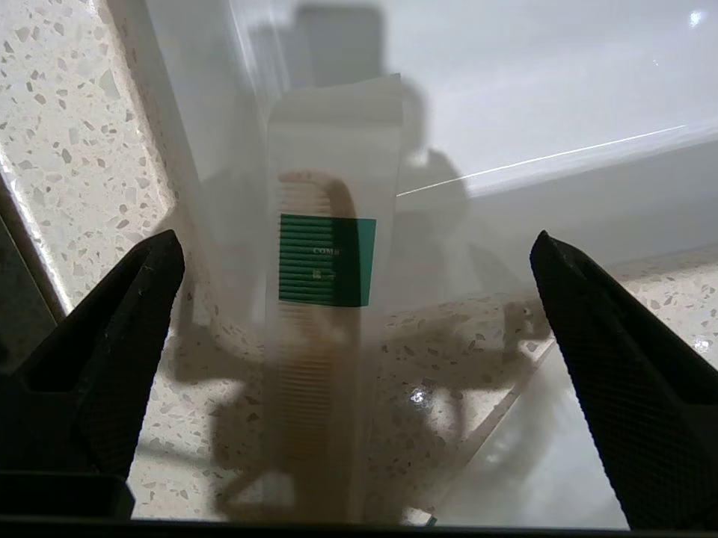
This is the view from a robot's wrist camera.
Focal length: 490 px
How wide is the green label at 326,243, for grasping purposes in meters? roughly 0.028 meters
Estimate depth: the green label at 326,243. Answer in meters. roughly 0.147 meters
